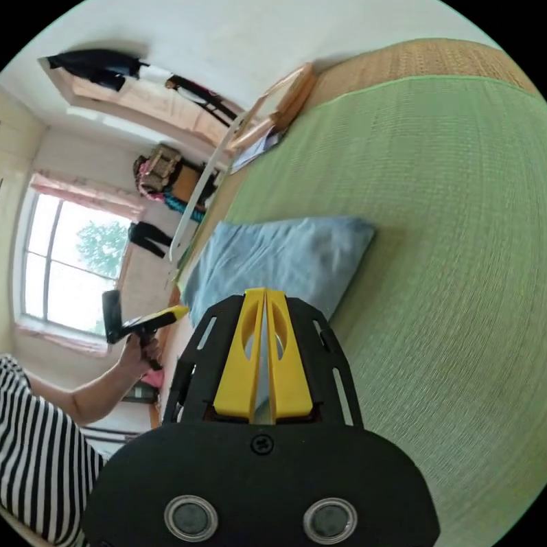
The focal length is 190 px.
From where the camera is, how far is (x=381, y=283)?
21.2 cm

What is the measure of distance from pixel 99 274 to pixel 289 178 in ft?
12.668

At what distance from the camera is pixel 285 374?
0.222 feet

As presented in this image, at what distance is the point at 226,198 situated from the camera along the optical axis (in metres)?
0.778

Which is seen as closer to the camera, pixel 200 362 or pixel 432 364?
pixel 200 362

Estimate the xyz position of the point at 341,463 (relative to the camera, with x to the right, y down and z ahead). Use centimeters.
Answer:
(2.0, 5.1, 3.4)

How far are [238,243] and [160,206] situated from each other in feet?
10.012

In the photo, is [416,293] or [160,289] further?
[160,289]

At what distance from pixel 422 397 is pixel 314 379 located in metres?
0.164

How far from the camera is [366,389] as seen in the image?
0.571 feet

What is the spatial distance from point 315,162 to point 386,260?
302 millimetres

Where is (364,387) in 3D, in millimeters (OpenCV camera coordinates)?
(103, 123, 177)

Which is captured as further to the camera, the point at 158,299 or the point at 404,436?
the point at 158,299

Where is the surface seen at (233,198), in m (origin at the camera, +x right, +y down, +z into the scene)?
(-0.155, -0.297, 0.722)

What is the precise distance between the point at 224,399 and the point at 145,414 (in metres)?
4.529

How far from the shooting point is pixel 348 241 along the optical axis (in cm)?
24.9

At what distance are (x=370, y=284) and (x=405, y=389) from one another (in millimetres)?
127

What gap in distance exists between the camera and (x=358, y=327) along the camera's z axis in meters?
0.213

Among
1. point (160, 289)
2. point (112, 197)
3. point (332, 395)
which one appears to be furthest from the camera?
point (160, 289)

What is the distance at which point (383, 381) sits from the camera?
16.5cm

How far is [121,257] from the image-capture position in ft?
9.145

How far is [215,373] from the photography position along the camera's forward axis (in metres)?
0.065

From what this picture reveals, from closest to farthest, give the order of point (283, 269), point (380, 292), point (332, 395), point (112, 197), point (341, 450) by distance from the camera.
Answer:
point (341, 450) → point (332, 395) → point (380, 292) → point (283, 269) → point (112, 197)
